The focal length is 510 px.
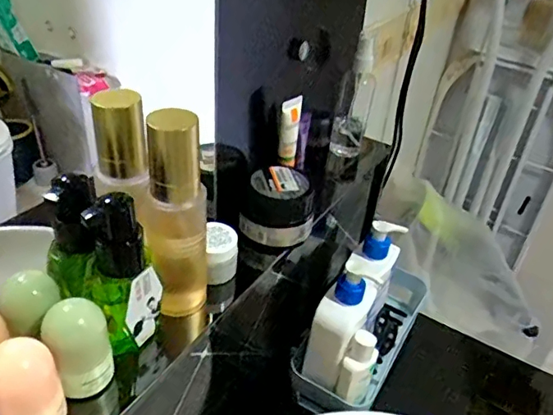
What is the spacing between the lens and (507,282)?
1070mm

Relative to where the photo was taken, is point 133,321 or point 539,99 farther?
point 539,99

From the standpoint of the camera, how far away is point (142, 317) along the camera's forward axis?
1.150 feet

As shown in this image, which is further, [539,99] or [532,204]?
[532,204]

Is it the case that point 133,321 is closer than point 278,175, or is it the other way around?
point 133,321

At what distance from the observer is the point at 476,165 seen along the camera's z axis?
123.7 centimetres

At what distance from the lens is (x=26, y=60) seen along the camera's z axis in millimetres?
2570

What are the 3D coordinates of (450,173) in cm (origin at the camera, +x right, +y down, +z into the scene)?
(45.6, -8.9, 134.2)

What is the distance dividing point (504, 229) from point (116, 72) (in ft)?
6.229

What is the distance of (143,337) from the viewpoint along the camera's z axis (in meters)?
0.360

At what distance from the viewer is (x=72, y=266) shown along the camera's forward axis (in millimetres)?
337

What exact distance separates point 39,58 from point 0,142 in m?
0.595

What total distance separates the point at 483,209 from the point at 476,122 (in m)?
0.308

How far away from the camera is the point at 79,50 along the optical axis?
255.1 cm

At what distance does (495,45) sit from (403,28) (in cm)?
52.4

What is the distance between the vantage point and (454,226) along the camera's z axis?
41.61 inches

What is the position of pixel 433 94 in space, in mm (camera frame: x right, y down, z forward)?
(391, -281, 1278)

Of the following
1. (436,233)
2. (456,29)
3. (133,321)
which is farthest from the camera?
(456,29)

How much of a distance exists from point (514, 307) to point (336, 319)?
2.116 feet

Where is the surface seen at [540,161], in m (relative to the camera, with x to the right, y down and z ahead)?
(0.645, -0.111, 1.256)

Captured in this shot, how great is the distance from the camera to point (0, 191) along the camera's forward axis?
2.281m

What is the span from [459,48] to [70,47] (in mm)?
2069

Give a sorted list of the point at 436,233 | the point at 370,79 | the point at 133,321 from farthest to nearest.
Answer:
the point at 436,233
the point at 370,79
the point at 133,321
